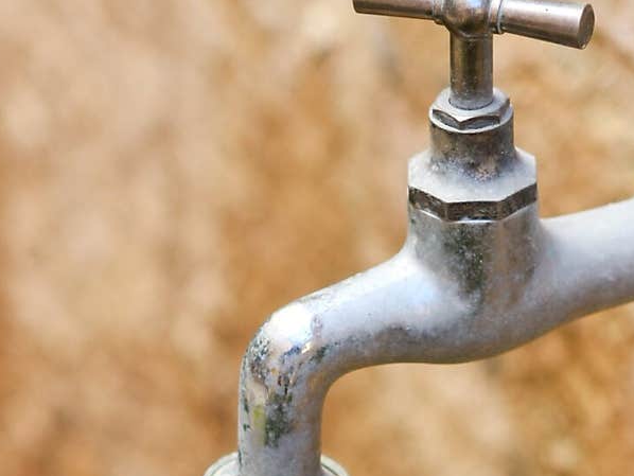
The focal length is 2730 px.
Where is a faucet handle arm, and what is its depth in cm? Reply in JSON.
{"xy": [472, 20], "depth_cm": 54.1}
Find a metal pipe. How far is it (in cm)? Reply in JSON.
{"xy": [464, 315], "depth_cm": 57.8}
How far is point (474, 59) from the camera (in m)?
0.556
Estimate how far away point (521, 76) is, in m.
0.754
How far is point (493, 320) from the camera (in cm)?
58.0
